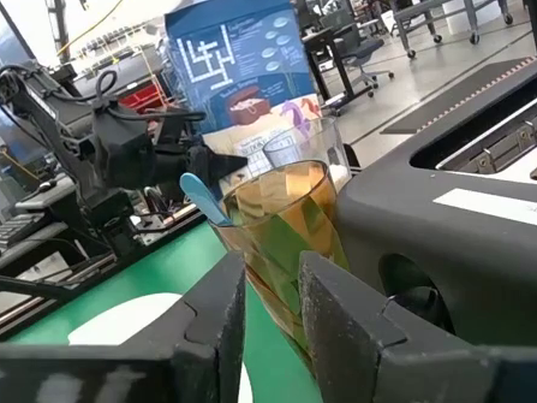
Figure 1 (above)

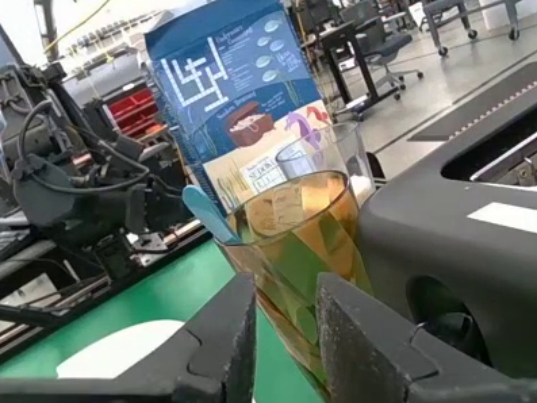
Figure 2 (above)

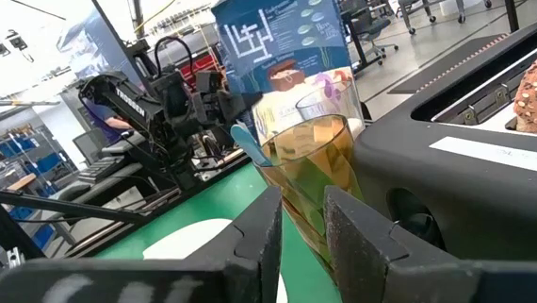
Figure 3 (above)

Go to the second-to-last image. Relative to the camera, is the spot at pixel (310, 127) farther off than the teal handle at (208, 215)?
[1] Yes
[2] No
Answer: [1]
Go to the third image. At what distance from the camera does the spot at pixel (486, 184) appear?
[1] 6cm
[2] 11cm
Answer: [2]
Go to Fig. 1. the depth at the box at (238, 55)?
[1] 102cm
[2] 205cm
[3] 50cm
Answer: [3]
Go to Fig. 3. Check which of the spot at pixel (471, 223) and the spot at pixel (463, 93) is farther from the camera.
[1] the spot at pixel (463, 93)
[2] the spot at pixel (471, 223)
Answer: [1]
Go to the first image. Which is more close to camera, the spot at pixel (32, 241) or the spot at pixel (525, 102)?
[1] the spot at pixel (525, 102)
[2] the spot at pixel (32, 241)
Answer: [1]
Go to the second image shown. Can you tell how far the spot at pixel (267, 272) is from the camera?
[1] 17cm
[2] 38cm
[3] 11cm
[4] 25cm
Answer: [4]
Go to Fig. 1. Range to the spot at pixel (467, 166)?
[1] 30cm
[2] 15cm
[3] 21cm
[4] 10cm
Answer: [3]
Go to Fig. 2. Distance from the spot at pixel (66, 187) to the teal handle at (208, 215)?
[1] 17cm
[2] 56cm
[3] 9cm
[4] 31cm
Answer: [4]
